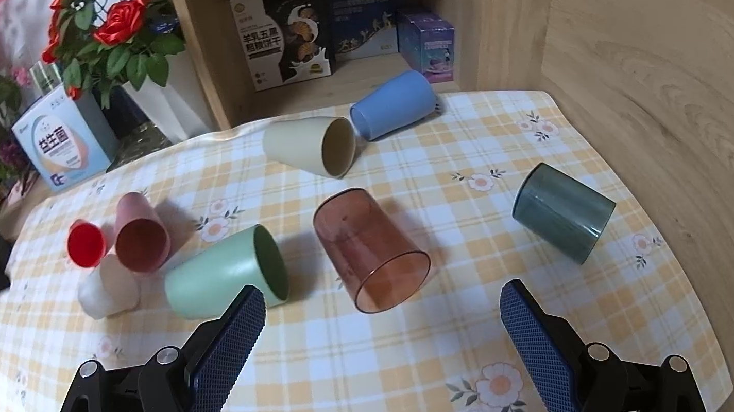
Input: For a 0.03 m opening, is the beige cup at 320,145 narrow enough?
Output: no
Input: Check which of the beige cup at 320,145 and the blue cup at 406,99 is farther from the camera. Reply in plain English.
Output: Farther: the blue cup
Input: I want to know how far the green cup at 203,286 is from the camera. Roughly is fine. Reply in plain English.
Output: Maybe 0.23 m.
